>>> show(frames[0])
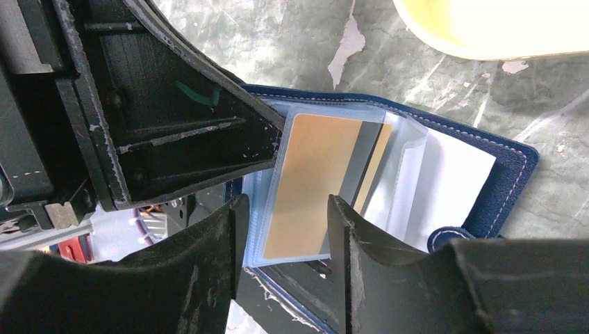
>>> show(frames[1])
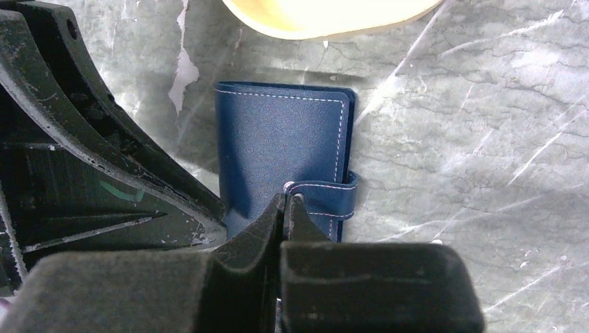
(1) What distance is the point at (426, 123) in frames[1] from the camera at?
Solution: Around 14.9 centimetres.
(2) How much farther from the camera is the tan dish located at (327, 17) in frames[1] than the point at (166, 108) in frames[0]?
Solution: 2.8 centimetres.
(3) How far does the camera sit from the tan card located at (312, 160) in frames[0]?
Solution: Around 14.4 centimetres.
